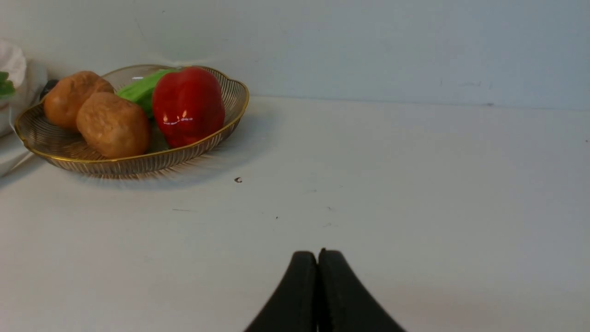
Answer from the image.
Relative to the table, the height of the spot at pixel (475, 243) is zero millimetres.
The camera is two hundred thirty-two millimetres above the table.
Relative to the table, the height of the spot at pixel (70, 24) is ninety-two millimetres.
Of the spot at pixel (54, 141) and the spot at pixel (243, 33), the spot at pixel (243, 33) is higher.
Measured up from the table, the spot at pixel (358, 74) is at thirty-three millimetres.
